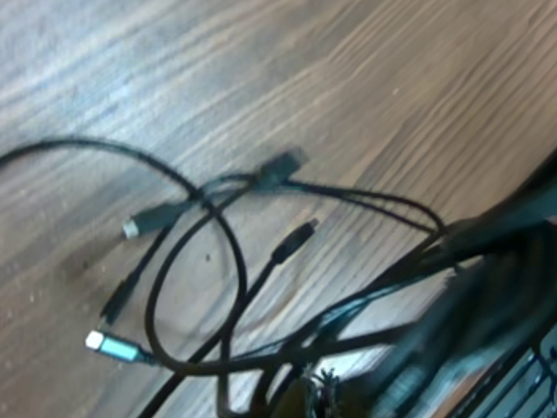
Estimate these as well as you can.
1. Does point (163, 336) fall at a range of less than 30 in from the camera?
yes
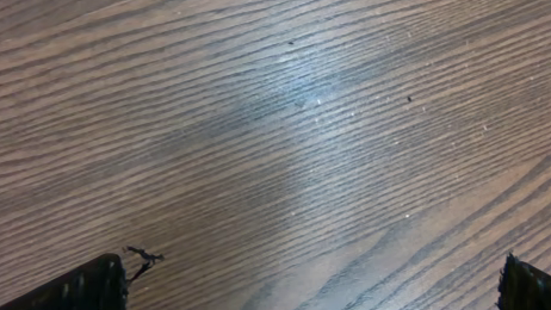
2. Does point (426, 187) fall at a range of less than 6 in from the camera?
no
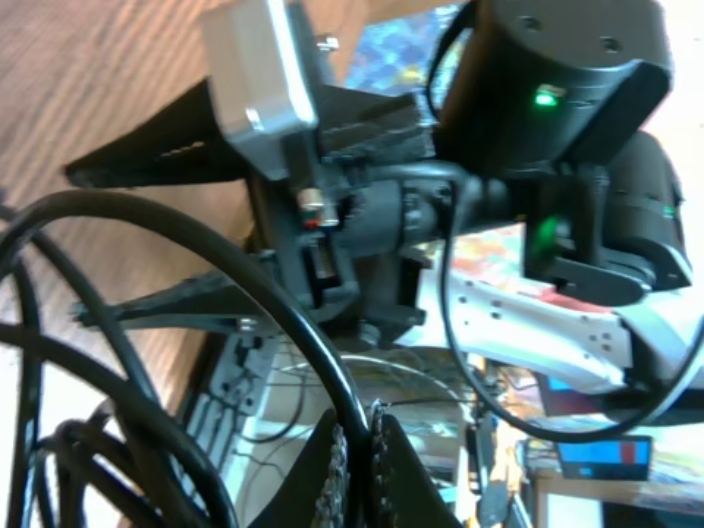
3. Does point (247, 44) fall at a range of less than 6 in from the camera?
yes
